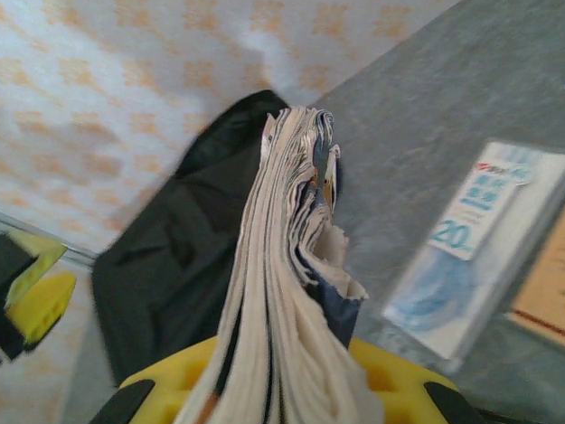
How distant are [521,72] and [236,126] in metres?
0.41

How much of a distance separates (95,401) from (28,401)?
0.21m

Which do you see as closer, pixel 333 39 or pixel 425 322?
pixel 425 322

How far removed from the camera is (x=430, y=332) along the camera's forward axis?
0.32 metres

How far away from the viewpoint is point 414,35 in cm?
53.3

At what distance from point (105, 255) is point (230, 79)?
360mm

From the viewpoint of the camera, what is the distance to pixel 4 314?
0.847ft

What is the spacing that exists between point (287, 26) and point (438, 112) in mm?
258

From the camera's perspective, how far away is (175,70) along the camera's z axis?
562 mm

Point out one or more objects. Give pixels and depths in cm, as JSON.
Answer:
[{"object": "bag", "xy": [167, 258], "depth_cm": 46.6}]

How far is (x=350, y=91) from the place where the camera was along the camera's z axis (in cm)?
56.5

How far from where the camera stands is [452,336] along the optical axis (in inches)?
11.88

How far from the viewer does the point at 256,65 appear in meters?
0.56

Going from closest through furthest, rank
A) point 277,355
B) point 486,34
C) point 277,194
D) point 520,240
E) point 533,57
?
1. point 277,355
2. point 277,194
3. point 520,240
4. point 533,57
5. point 486,34

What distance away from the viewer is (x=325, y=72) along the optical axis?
0.58 m

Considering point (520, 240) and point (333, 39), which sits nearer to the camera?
point (520, 240)

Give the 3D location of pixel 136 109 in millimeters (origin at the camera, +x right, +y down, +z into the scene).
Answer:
(-251, -176, 609)

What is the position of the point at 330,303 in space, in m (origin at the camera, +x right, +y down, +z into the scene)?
(0.010, 0.019, 0.073)
